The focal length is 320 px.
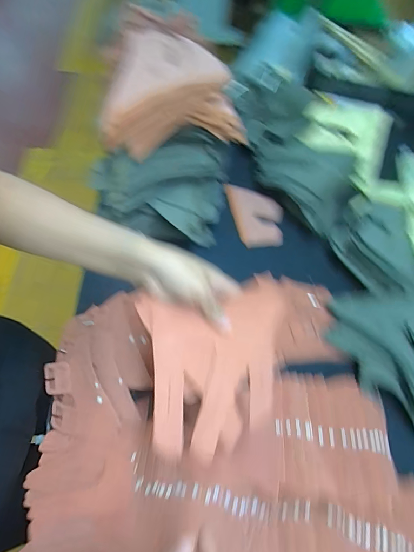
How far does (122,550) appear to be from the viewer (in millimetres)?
387

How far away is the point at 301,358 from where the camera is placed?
562 millimetres

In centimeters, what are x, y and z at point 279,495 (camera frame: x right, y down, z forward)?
(9.7, 29.2, 42.4)

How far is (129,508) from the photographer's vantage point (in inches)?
16.34

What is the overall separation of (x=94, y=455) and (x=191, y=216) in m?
0.406

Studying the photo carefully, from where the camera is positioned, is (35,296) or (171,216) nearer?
(171,216)

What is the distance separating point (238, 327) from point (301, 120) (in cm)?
58.7

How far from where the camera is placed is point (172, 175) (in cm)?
53.2

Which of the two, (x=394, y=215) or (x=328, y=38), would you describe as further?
(x=328, y=38)

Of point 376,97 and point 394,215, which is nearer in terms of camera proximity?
point 394,215

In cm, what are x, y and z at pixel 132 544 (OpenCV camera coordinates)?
(-9.1, 32.5, 38.7)

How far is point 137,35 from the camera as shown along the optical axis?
1.797 ft

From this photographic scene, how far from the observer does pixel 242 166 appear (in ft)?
2.384

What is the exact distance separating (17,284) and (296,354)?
1.245 metres

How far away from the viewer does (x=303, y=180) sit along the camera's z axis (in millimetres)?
644

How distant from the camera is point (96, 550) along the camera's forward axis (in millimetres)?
396

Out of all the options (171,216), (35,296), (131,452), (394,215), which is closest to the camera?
(131,452)

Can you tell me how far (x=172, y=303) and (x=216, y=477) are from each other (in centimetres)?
26.7

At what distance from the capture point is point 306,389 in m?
0.505

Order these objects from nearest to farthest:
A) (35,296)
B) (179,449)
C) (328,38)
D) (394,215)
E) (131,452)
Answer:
(179,449) → (131,452) → (394,215) → (328,38) → (35,296)

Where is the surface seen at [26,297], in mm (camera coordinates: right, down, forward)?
(-772, 91, 1367)

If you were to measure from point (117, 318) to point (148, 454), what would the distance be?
206 millimetres

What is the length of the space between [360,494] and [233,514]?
6.90 inches
